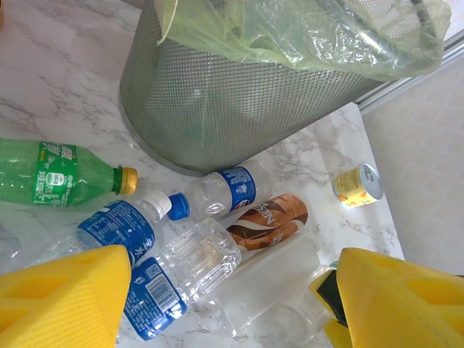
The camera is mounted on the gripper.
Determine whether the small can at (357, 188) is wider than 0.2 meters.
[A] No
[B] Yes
A
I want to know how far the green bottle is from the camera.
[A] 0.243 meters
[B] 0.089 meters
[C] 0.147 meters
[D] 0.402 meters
A
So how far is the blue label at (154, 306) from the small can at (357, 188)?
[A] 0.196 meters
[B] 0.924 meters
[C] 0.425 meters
C
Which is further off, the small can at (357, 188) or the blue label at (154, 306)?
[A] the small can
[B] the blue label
A
